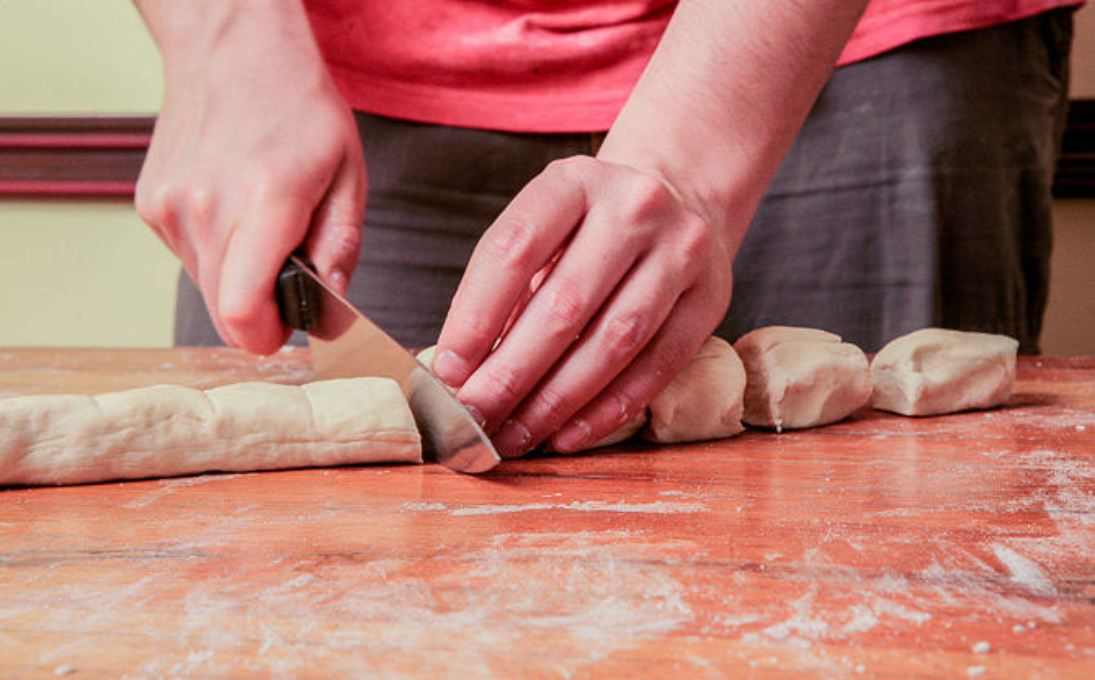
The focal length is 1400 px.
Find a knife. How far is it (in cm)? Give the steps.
Position in the image: (379, 358)
Endpoints: (278, 275), (492, 466)
Span in the image = √((492 − 278)² + (466 − 275)²) = 287 px
Real span ≈ 10.5 cm
Depth = focal length × real span ÷ span in the image = 1400 × 10.5 ÷ 287 = 51.2 cm
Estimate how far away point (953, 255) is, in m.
0.700
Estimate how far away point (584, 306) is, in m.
0.466
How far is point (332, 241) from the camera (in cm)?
53.4
